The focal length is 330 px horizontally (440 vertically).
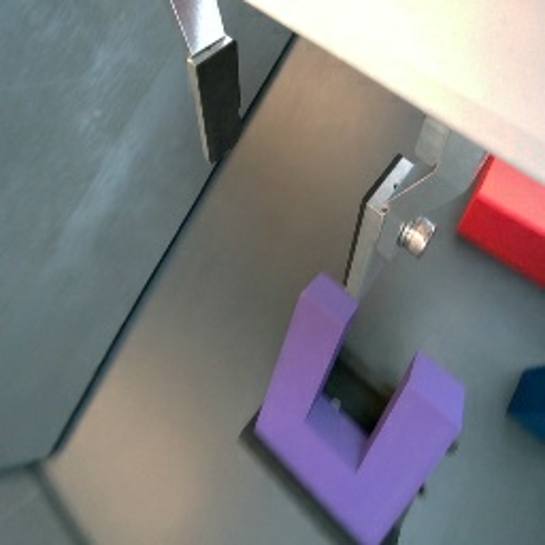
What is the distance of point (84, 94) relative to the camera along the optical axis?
28.8cm

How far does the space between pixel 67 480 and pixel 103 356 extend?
90 millimetres

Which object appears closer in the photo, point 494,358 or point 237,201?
point 494,358

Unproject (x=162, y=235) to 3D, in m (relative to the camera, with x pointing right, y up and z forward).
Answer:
(-0.102, 0.027, 0.326)

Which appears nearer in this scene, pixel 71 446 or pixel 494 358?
pixel 494 358

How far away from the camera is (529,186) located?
0.225 meters

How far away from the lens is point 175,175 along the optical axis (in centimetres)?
32.5

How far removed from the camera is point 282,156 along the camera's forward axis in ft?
1.091

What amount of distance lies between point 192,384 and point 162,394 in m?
0.030

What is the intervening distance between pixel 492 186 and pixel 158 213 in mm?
279

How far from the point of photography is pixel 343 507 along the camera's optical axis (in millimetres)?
221

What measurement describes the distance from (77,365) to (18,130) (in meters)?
0.160

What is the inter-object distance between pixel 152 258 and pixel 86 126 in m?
0.104

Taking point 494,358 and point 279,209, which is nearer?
point 494,358

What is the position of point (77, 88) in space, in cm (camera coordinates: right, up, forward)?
(-16.4, 12.0, 28.6)

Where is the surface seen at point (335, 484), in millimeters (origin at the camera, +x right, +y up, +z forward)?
(46, -106, 220)

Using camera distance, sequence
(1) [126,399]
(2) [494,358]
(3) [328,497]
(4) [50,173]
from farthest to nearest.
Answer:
1. (1) [126,399]
2. (4) [50,173]
3. (2) [494,358]
4. (3) [328,497]

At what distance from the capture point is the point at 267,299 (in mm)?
303

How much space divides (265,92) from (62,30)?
18.7 cm

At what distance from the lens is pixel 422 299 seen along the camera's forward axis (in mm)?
274

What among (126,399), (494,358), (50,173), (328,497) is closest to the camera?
(328,497)

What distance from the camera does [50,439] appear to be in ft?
1.003

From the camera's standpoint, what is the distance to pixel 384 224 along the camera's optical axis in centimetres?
10.1
